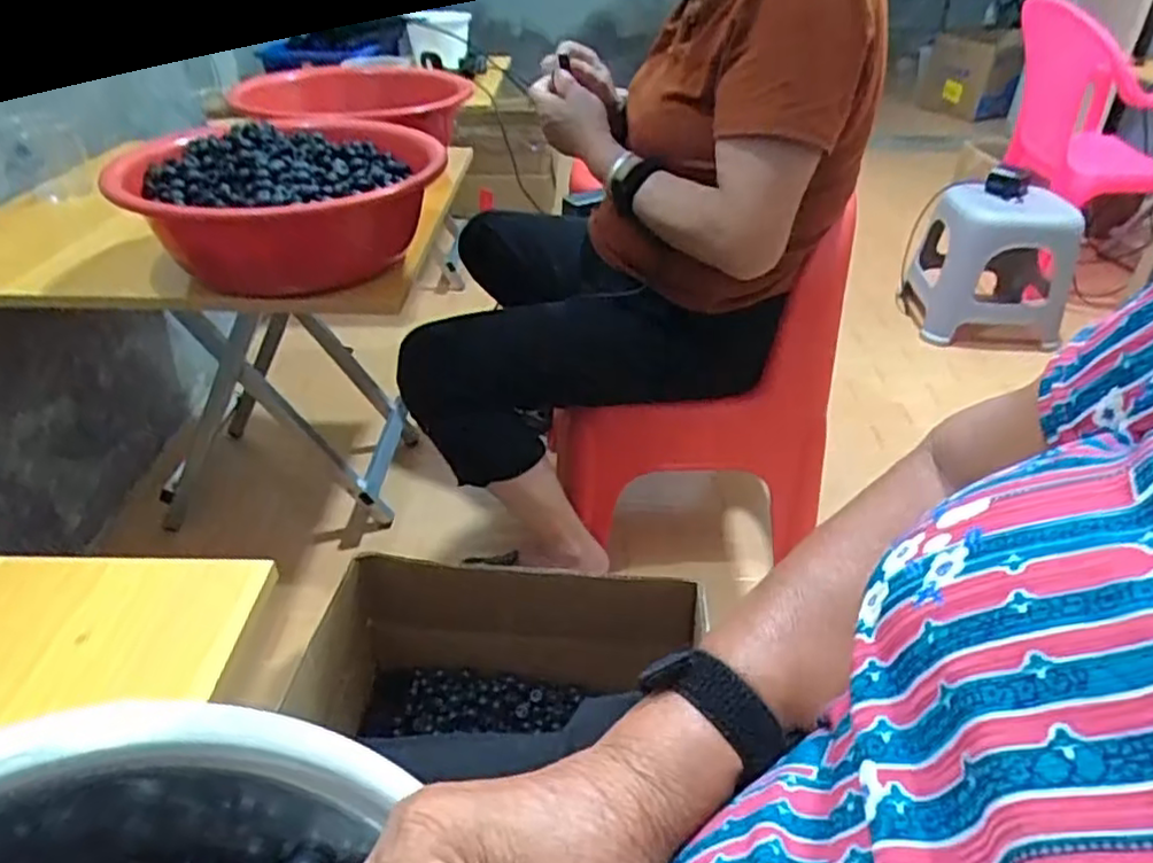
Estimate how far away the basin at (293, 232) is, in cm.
79.3
